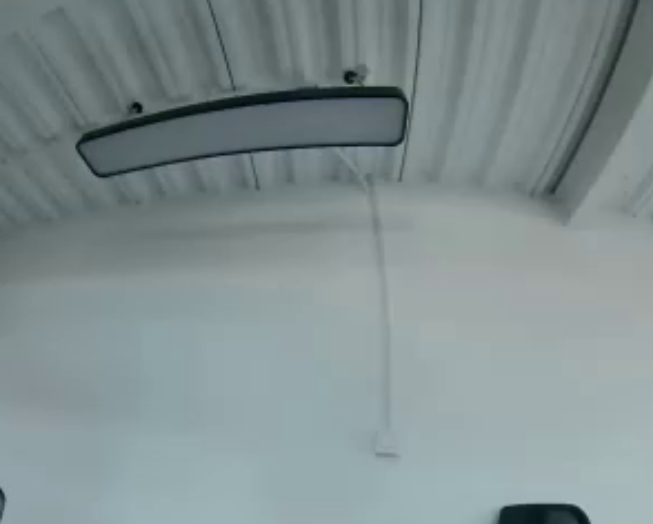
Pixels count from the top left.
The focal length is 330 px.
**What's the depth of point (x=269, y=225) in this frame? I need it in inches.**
65.2 inches.

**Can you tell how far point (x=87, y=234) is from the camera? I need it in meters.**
1.670 meters.

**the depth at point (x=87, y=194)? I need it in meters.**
1.699 meters.

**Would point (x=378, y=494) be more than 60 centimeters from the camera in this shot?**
Yes.

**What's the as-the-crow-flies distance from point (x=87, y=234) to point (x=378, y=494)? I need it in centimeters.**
197.1 centimeters.

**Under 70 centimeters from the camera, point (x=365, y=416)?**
No.

